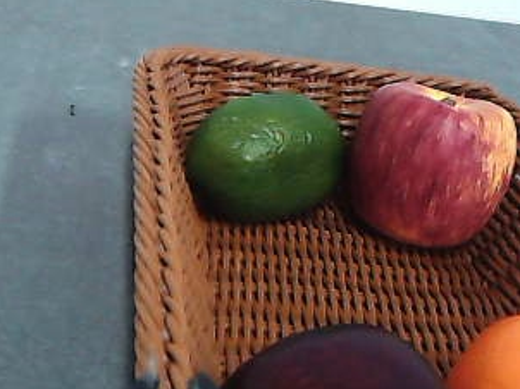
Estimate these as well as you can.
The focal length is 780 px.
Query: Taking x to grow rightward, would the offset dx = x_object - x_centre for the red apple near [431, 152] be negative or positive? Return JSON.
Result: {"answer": "positive"}
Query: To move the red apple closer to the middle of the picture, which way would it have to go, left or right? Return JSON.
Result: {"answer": "left"}
